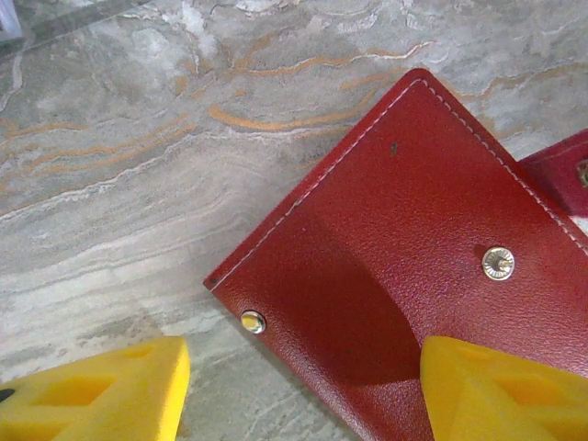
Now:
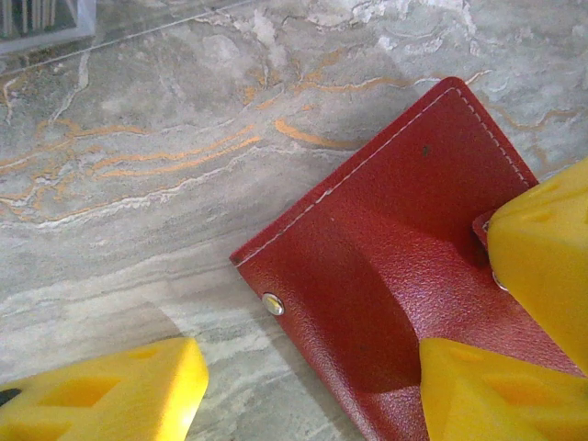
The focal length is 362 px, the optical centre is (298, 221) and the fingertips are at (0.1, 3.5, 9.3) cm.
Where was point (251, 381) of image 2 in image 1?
[197, 363]
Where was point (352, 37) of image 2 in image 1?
[282, 20]
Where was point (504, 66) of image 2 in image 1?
[445, 37]
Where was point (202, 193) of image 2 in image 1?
[139, 182]
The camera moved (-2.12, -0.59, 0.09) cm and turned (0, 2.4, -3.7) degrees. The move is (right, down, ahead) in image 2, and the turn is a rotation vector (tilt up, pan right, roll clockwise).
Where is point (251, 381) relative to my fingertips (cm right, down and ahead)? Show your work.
Match in image 1: (197, 363)
Lens distortion: small
With the camera's turn undone = (197, 363) rotated by (0, -2.4, 3.7) degrees = (171, 357)
Parallax in x = 171 - 251 = -80 px
Pixels from centre = 171 - 298 = -127 px
Depth = (focal length × move right - pixels from centre × move ahead) / parallax = (362 × (-2.12) - (-127) × 0.09) / (-80) = (-767.44 - (-11.43)) / (-80) = -756.01 / (-80) = 9.5 cm
Right of the camera = (x - centre x) × depth / focal length = (251 - 298) × 9.5 / 362 = -1.2 cm
Down from the camera = (y - centre y) × depth / focal length = (381 - 221) × 9.5 / 362 = 4.2 cm
Offset = (right, down, depth) - fingertips = (-1.2, 4.2, 9.5) - (0.1, 3.5, 9.3) = (-1.3, 0.7, 0.2) cm
Would the fingertips close on that exact spot? yes
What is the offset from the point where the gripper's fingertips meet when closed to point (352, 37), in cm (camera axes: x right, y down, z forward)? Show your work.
Match in image 1: (282, 20)
Lens distortion: small
With the camera's turn undone = (282, 20) rotated by (0, -2.4, 3.7) degrees = (280, 18)
Parallax in x = 280 - 352 = -72 px
Pixels from centre = 280 - 298 = -18 px
Depth = (focal length × move right - pixels from centre × move ahead) / parallax = (362 × (-2.12) - (-18) × 0.09) / (-72) = (-767.44 - (-1.62)) / (-72) = -765.82 / (-72) = 10.6 cm
Right of the camera = (x - centre x) × depth / focal length = (352 - 298) × 10.6 / 362 = 1.6 cm
Down from the camera = (y - centre y) × depth / focal length = (37 - 221) × 10.6 / 362 = -5.4 cm
Offset = (right, down, depth) - fingertips = (1.6, -5.4, 10.6) - (0.1, 3.5, 9.3) = (1.5, -8.9, 1.3) cm
Would the fingertips close on that exact spot? no
